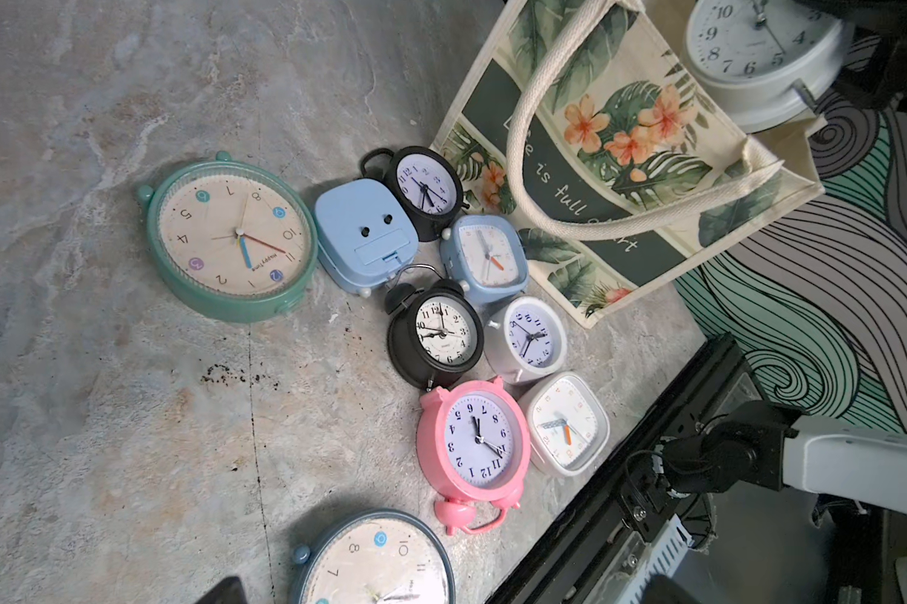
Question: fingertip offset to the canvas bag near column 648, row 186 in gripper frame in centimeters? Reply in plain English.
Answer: 18.3 cm to the right, 5.1 cm up and 32.8 cm forward from the fingertips.

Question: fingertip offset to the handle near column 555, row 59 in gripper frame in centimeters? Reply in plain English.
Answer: 8.7 cm to the right, 13.8 cm up and 31.9 cm forward from the fingertips.

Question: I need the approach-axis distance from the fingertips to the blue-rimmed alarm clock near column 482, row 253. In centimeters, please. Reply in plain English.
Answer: 39.2 cm in the pointing direction.

